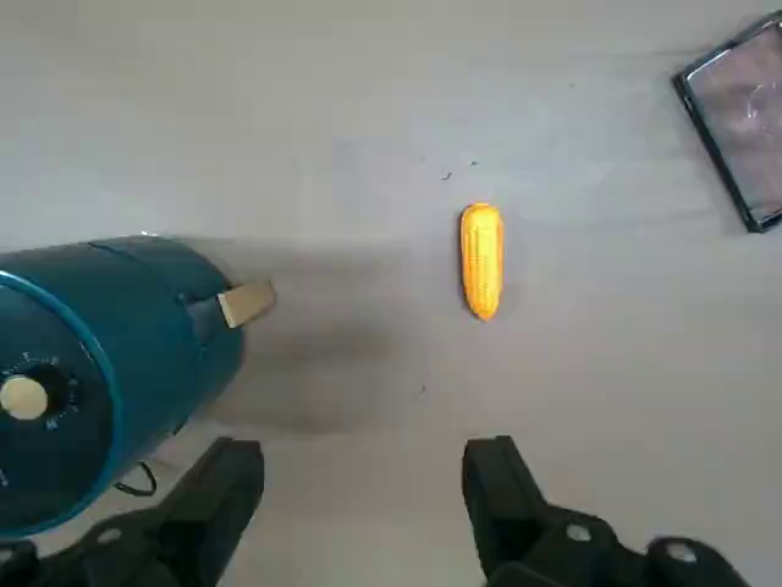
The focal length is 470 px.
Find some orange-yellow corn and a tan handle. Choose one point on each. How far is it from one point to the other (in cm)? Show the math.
Orange-yellow corn: pixel (482, 258), depth ≈ 53.3 cm
Tan handle: pixel (248, 302), depth ≈ 50.0 cm
Offset in the image plane ≈ 25.7 cm
Depth offset = 53.3 - 50.0 = 3.3 cm
Total distance = √(offset in the image plane² + depth offset²) = √(25.7² + 3.3²) = 25.9 cm
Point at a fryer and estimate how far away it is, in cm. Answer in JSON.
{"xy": [99, 367], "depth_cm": 34.3}
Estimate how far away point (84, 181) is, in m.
0.563
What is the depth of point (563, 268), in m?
0.574
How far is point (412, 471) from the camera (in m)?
0.622
